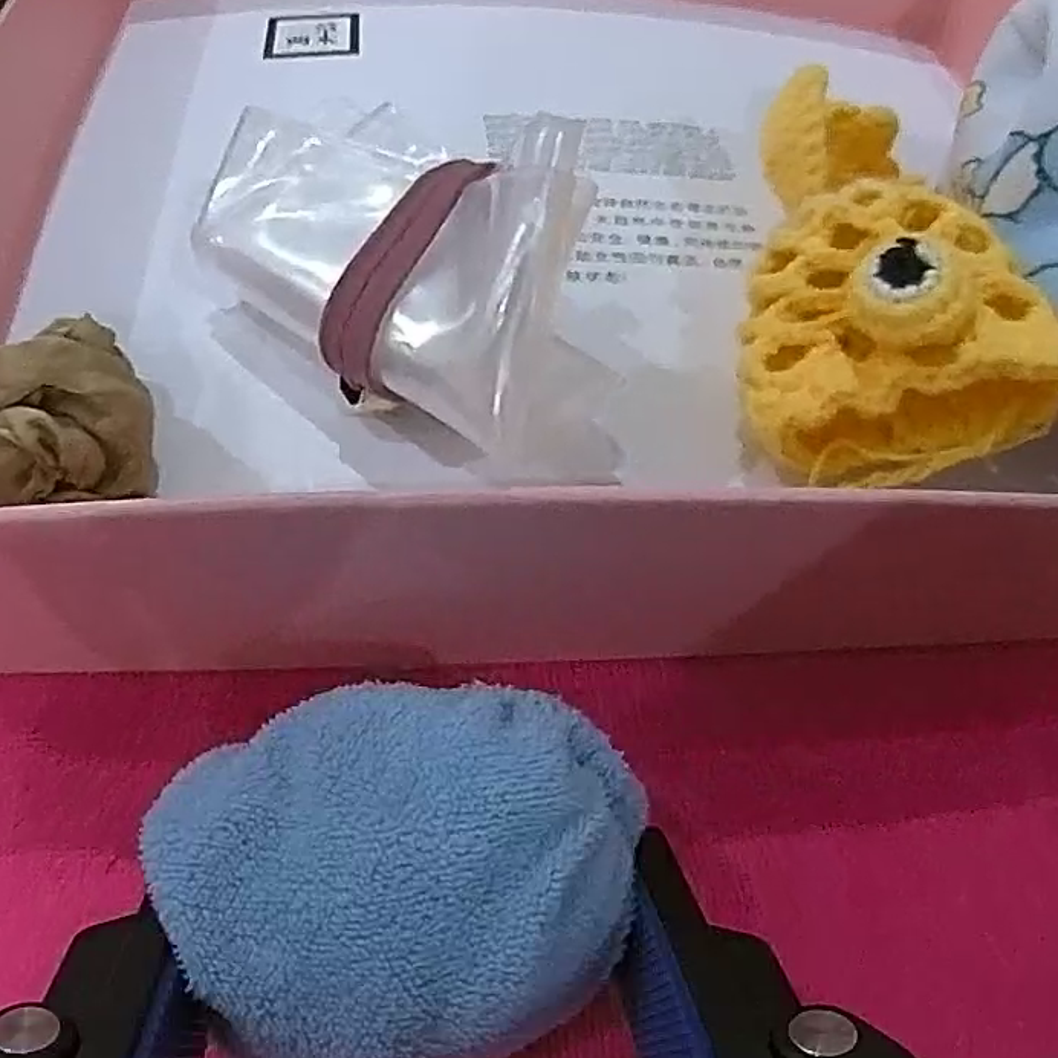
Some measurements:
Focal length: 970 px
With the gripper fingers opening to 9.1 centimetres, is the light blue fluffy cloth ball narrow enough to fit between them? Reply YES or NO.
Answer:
YES
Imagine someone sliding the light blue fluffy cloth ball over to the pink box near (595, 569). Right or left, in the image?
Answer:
right
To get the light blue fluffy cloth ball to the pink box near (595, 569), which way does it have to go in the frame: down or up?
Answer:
up
